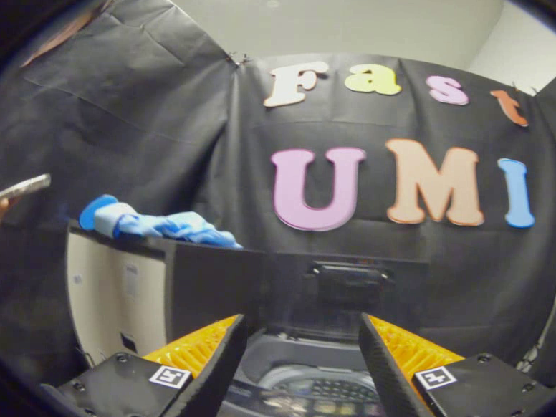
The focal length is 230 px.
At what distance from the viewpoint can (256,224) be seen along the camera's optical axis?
0.77 m

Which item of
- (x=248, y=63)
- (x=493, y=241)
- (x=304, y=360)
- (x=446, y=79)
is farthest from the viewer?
(x=248, y=63)

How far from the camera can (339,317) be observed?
42.0 cm

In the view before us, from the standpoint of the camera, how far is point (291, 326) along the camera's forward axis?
441 millimetres

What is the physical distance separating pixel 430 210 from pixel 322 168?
357 mm

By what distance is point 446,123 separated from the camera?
0.61m

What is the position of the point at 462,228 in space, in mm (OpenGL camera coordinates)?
(532, -55, -527)

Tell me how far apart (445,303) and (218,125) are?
3.440 feet

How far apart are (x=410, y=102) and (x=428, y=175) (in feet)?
1.19

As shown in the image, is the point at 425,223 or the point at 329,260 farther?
the point at 425,223

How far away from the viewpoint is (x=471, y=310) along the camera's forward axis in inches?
17.92

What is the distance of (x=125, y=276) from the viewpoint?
0.25 metres

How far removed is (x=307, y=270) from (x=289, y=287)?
0.192 feet

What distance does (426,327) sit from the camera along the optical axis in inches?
19.49

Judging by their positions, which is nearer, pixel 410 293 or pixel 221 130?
pixel 410 293

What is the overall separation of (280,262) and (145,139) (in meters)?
0.56

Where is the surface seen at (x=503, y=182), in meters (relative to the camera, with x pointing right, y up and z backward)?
(0.732, 0.125, -0.502)

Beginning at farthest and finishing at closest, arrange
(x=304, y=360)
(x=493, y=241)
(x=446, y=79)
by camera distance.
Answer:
(x=446, y=79) → (x=493, y=241) → (x=304, y=360)

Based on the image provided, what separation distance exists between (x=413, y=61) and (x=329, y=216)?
3.108ft

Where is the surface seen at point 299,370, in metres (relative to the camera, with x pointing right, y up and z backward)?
(0.029, -0.371, -0.361)

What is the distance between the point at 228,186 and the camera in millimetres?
811

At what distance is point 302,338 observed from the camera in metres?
0.42

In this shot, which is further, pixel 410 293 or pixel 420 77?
pixel 420 77
